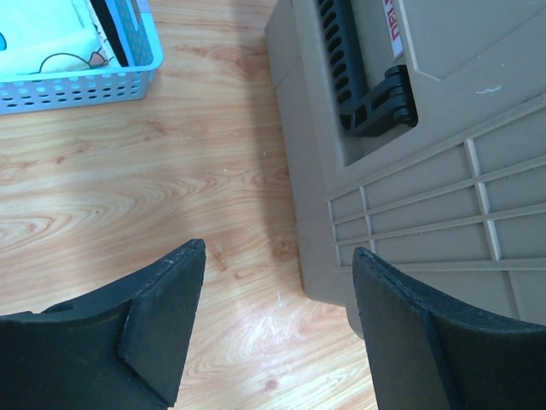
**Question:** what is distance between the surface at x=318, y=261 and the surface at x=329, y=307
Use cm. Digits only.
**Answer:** 11

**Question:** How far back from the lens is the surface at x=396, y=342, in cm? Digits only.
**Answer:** 9

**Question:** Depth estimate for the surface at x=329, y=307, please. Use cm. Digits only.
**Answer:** 47

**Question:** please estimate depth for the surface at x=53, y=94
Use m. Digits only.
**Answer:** 0.34

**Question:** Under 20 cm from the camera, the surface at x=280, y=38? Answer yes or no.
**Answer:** No

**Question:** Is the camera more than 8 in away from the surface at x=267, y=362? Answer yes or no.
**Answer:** Yes

